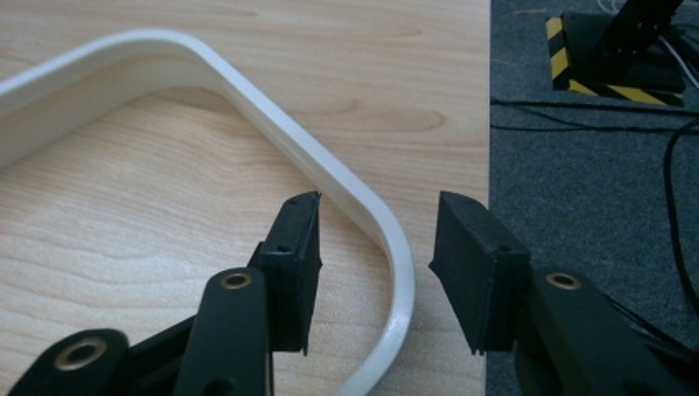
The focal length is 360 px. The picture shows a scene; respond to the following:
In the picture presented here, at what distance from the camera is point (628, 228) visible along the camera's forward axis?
818 mm

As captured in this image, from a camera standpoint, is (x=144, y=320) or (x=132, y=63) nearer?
(x=144, y=320)

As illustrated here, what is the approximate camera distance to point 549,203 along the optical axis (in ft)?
2.781

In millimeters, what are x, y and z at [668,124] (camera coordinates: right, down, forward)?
(865, -198, 962)

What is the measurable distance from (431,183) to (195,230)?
10.0 centimetres

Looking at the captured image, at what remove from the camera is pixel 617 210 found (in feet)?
2.751

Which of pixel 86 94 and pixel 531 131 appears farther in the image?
pixel 531 131

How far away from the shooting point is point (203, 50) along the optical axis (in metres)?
0.150

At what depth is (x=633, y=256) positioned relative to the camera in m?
0.786

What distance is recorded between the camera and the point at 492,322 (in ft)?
0.244

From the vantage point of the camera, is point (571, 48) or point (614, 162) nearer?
point (614, 162)

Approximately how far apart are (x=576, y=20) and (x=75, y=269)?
56.21 inches

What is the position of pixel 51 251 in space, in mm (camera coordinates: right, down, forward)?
(-117, 21, 140)

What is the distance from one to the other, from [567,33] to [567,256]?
2.420 ft

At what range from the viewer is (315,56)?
0.636 ft

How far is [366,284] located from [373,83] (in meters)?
0.104

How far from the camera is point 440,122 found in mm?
171
